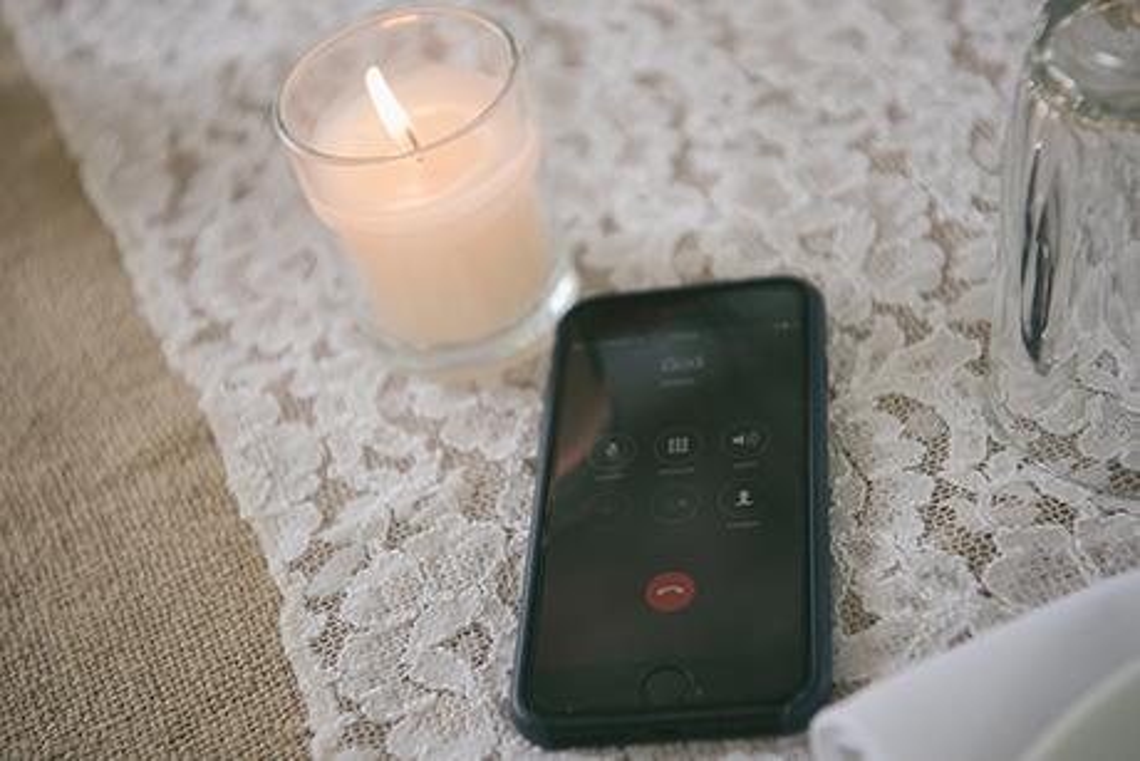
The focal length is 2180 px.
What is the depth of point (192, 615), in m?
0.605
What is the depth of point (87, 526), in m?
0.636
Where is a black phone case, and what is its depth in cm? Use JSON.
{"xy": [819, 576], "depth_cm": 56.1}
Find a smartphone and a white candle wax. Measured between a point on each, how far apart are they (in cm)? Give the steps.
Smartphone: pixel (680, 521), depth ≈ 58.3 cm
White candle wax: pixel (437, 206), depth ≈ 62.5 cm
Difference in the image plane ≈ 11.1 cm
Depth difference = 62.5 - 58.3 = 4.2 cm
Straight-line distance = sqrt(difference in the image plane^2 + depth difference^2) = sqrt(11.1^2 + 4.2^2) = 11.9 cm
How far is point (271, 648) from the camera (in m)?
0.591
